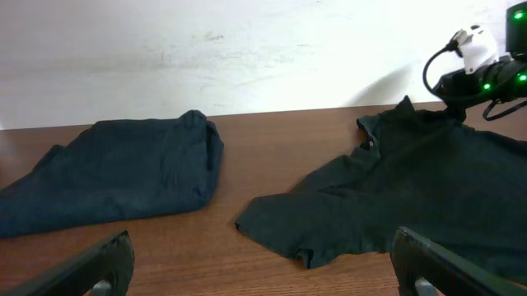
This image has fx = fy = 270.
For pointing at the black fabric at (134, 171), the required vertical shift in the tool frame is down.
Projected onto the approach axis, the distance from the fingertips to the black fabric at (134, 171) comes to 25 centimeters.
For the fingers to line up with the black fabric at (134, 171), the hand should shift 18 centimeters left.
